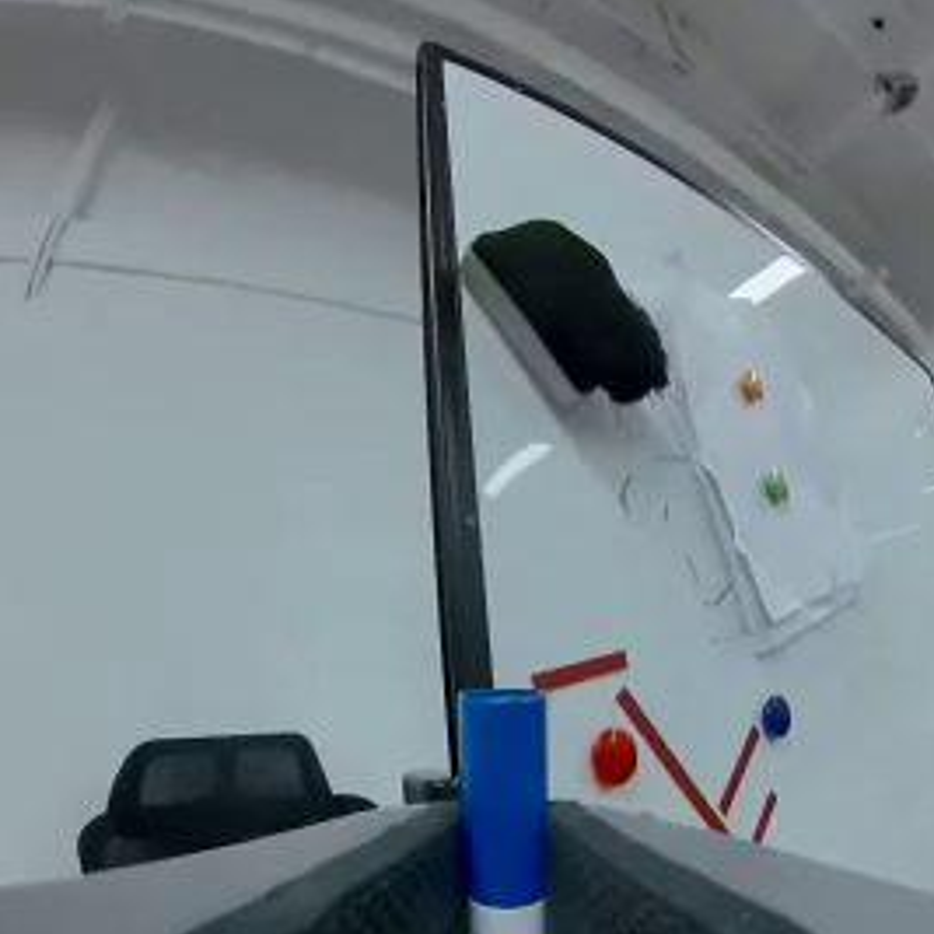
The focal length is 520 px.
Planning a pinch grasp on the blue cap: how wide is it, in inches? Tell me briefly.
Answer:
Somewhere near 0.7 in.
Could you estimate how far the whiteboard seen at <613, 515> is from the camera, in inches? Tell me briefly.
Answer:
12.3 in, roughly.
